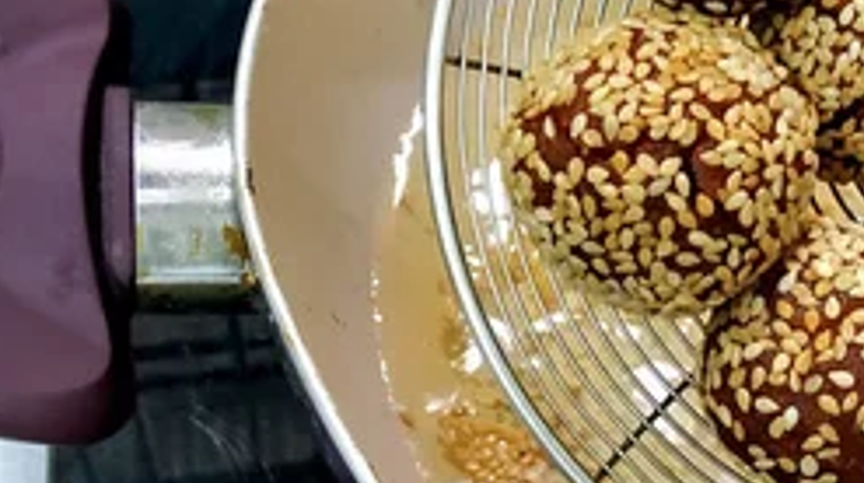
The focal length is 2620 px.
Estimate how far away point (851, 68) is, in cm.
44.4
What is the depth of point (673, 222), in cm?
41.7
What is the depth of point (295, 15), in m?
0.47
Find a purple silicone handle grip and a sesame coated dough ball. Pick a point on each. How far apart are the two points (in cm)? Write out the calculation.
Purple silicone handle grip: pixel (26, 211), depth ≈ 43.9 cm
Sesame coated dough ball: pixel (662, 162), depth ≈ 41.5 cm
Gap across the image ≈ 10.7 cm
Depth gap = 43.9 - 41.5 = 2.4 cm
Total distance = sqrt(gap across the image^2 + depth gap^2) = sqrt(10.7^2 + 2.4^2) = 11.0 cm
